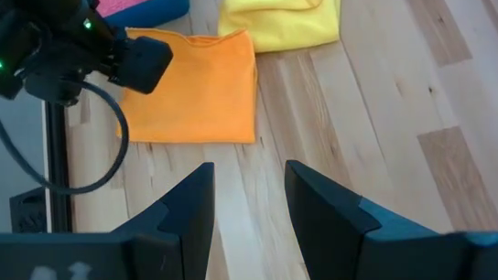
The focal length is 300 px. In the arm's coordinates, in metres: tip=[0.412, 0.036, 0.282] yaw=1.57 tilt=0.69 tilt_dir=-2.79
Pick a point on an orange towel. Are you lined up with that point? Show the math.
Orange towel: at (196, 110)
Going straight down, the gripper lands at: (292, 201)
Error right in the picture ≈ -0.123 m
Error up in the picture ≈ 0.125 m
Picture right, in the arm's axes = (cos(yaw), sin(yaw)) = (cos(1.57), sin(1.57)) = (0.001, 1.000)
Picture up, in the arm's axes = (-sin(yaw), cos(yaw)) = (-1.000, 0.001)
Move = error right × picture right + error up × picture up = -0.123 × (0.001, 1.000) + 0.125 × (-1.000, 0.001) = (-0.125, -0.123) m
Goal = tip + move = (0.412, 0.036) + (-0.125, -0.123) = (0.287, -0.087) m
Length of the move = √((-0.125)² + (-0.123)²) = 0.175 m
Lined up (within 0.02 m)? 0.175 ≥ 0.02, so no
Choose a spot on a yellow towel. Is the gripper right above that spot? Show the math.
Yellow towel: at (282, 5)
Going straight down, the gripper lands at: (292, 201)
Error right in the picture ≈ 0.008 m, ignoring height (the point only appears left of the landing spot because of the viewpoint)
Error up in the picture ≈ 0.252 m
Picture right, in the arm's axes = (cos(yaw), sin(yaw)) = (cos(1.57), sin(1.57)) = (0.001, 1.000)
Picture up, in the arm's axes = (-sin(yaw), cos(yaw)) = (-1.000, 0.001)
Move = error right × picture right + error up × picture up = 0.008 × (0.001, 1.000) + 0.252 × (-1.000, 0.001) = (-0.252, 0.008) m
Goal = tip + move = (0.412, 0.036) + (-0.252, 0.008) = (0.160, 0.044) m
Length of the move = √((-0.252)² + 0.008²) = 0.252 m
Lined up (within 0.02 m)? 0.252 ≥ 0.02, so no
